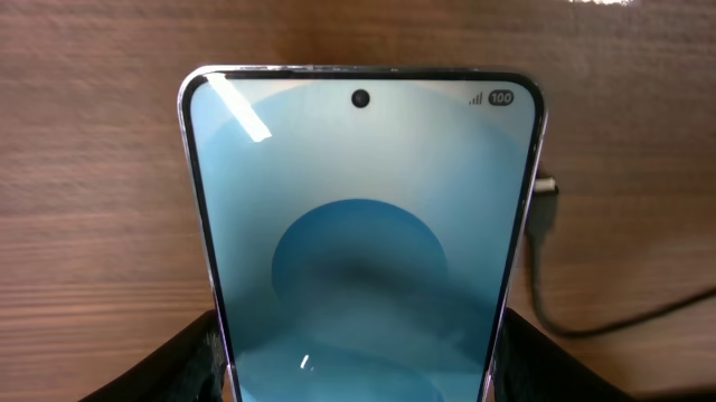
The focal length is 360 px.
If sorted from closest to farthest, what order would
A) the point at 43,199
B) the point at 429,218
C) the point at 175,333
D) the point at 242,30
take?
the point at 429,218, the point at 242,30, the point at 43,199, the point at 175,333

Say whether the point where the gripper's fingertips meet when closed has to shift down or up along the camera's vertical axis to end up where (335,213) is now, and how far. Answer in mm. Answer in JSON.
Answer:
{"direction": "up", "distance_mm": 31}

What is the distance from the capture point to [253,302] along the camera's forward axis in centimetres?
8.7

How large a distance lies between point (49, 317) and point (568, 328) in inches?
11.47

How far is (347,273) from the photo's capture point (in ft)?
0.275

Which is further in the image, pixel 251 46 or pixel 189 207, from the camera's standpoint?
pixel 189 207

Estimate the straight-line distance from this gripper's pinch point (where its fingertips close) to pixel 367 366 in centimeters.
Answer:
1.1

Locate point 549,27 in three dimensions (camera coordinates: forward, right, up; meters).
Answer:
(0.109, 0.058, 0.053)

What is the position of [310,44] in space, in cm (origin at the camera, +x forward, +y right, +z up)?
(10.3, -1.4, 4.5)

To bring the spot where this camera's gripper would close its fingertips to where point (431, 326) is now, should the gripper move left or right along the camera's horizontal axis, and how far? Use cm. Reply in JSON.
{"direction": "right", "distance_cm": 1.9}

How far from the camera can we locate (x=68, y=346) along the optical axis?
17.7cm

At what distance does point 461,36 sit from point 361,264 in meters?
0.075

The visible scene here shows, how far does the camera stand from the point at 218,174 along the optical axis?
0.243 feet

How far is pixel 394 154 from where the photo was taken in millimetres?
72

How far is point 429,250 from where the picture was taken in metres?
0.081

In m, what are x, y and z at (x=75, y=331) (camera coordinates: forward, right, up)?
(0.171, -0.135, -0.062)

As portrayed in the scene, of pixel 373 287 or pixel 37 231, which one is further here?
pixel 37 231

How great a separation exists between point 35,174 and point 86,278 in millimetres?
53

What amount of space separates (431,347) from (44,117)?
5.06 inches

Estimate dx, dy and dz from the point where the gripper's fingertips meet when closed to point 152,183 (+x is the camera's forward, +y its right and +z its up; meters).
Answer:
(0.030, -0.071, 0.040)

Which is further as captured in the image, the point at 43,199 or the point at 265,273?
the point at 43,199

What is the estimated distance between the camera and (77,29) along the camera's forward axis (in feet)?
0.306

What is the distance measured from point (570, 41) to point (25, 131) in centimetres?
16.9

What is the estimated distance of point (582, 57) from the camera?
0.385 feet

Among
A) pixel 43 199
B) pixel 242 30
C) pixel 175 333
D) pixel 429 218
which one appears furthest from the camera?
pixel 175 333

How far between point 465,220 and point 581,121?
0.088m

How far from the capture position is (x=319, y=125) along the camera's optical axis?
69 mm
